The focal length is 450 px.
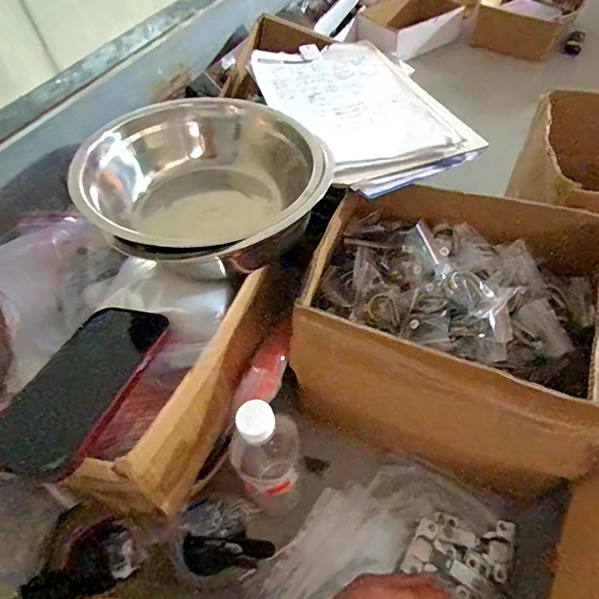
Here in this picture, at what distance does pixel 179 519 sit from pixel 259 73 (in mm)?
568

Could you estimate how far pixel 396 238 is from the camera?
0.532 m

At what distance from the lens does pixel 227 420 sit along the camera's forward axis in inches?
18.20

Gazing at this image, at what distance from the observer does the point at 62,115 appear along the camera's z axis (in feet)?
1.678

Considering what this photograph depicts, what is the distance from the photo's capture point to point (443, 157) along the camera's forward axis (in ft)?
1.752

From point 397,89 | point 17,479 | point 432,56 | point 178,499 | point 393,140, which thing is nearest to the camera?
point 178,499

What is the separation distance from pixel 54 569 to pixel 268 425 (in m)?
0.307

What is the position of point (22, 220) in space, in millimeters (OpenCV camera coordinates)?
(-309, -90, 509)

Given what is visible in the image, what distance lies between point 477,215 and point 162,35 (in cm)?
46.7

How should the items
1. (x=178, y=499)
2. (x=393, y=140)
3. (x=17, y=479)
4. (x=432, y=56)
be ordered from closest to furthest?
(x=178, y=499) → (x=17, y=479) → (x=393, y=140) → (x=432, y=56)

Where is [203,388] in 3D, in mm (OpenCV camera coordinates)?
(-84, 78, 406)

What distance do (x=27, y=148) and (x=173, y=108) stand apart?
0.162 meters

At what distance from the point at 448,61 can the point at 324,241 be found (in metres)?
1.142

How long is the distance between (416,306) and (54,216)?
0.434 meters

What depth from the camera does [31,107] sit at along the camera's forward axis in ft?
1.556

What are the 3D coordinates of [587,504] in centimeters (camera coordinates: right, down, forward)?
(27.3, 19.3, 42.2)

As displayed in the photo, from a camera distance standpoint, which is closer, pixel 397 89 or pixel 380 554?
pixel 380 554

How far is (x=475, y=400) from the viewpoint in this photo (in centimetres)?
41.6

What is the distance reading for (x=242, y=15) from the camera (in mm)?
696

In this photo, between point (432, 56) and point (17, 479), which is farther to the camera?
point (432, 56)

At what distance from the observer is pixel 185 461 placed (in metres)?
0.413

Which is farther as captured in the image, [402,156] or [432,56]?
[432,56]

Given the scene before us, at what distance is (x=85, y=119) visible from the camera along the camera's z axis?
539 mm
